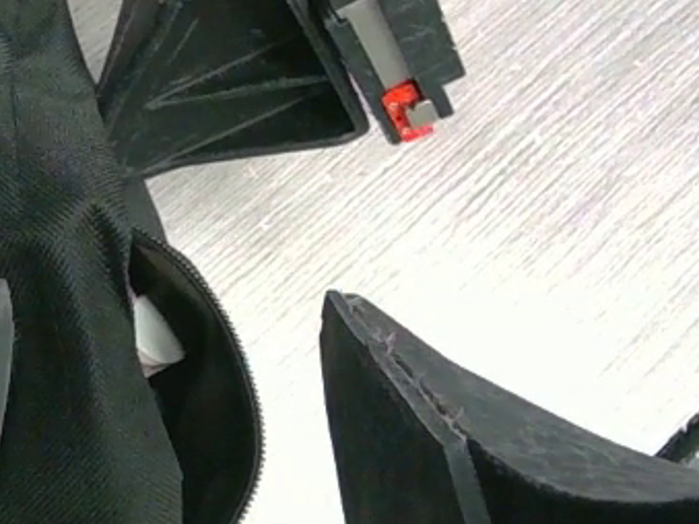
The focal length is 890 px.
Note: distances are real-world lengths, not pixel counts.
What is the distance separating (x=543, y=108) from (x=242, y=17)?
0.235 metres

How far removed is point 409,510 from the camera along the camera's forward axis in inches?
3.84

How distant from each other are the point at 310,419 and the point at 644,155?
0.189 meters

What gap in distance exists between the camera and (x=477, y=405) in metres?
0.098

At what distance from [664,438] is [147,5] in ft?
0.993

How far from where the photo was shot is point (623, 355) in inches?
15.97

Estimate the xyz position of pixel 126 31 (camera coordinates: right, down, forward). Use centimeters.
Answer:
(-5.3, -5.5, 20.6)

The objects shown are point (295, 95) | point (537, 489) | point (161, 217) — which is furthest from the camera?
point (161, 217)

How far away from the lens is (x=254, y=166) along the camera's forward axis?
0.373 m

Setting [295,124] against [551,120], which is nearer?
[295,124]

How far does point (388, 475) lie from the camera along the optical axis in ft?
0.344

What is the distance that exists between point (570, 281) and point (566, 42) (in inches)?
4.23

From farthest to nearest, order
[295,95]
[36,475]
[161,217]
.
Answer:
[161,217]
[295,95]
[36,475]

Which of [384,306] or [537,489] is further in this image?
[384,306]

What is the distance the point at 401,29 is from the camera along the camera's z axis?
0.182 meters

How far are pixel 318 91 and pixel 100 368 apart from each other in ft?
0.302

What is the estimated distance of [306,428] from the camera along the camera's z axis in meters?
0.366

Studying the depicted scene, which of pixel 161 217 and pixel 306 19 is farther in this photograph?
pixel 161 217

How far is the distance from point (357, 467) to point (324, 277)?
0.836ft

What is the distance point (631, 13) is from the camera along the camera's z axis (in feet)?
1.404

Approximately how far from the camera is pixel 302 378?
368 mm

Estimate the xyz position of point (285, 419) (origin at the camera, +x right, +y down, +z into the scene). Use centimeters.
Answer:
(-2.7, 6.3, 36.5)

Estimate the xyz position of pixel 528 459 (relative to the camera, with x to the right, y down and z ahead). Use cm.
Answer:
(1.5, 1.7, 8.2)
